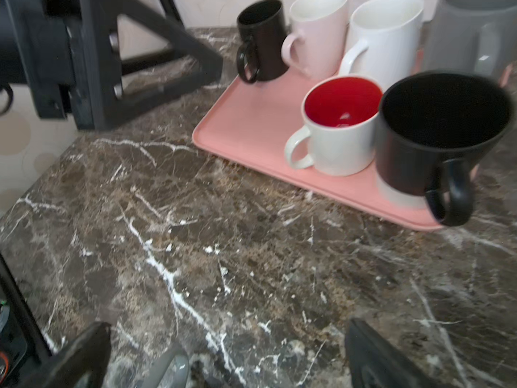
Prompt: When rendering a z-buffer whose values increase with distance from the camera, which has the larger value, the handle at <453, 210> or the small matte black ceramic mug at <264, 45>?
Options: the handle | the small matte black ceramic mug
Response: the small matte black ceramic mug

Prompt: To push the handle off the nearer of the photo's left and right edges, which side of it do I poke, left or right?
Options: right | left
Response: left

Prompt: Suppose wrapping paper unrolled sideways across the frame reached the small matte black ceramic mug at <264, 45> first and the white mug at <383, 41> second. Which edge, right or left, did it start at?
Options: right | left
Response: left

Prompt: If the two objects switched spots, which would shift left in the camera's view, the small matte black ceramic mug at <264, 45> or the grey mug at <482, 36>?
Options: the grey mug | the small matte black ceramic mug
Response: the grey mug

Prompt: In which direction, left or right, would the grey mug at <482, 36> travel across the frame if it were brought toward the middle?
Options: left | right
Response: left

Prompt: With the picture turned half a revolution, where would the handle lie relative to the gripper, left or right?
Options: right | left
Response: left

